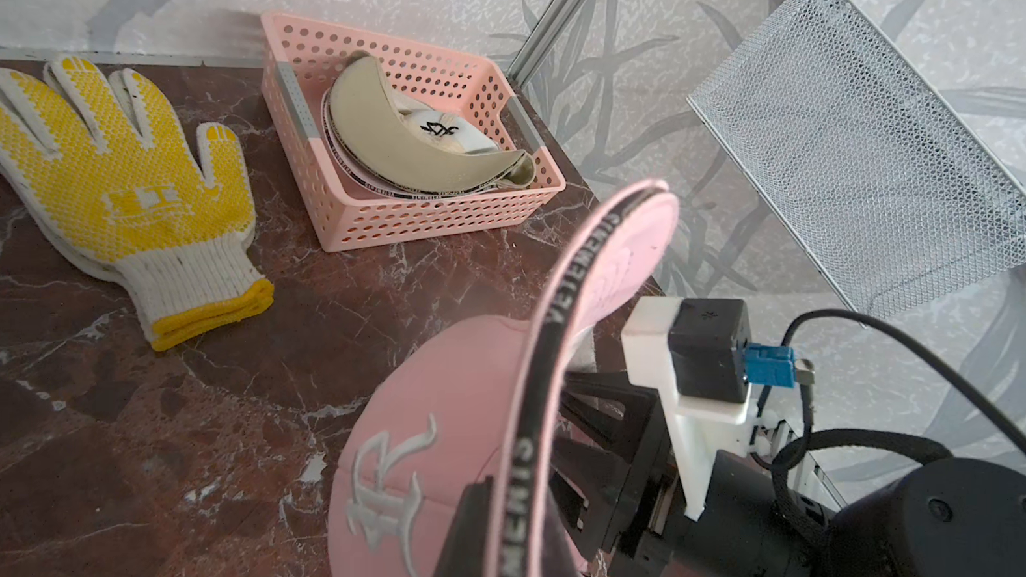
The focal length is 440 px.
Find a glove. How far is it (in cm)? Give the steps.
Pixel: (141, 187)
Opposite edges: (46, 64), (244, 318)
Apparent size = √((244 − 46)² + (318 − 64)²) = 322 px
Actual size ≈ 23.8 cm
Depth = focal length × actual size ÷ apparent size = 440 × 23.8 ÷ 322 = 32.5 cm
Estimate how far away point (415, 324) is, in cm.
41.6
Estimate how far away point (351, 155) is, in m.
0.360
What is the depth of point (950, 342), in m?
0.562
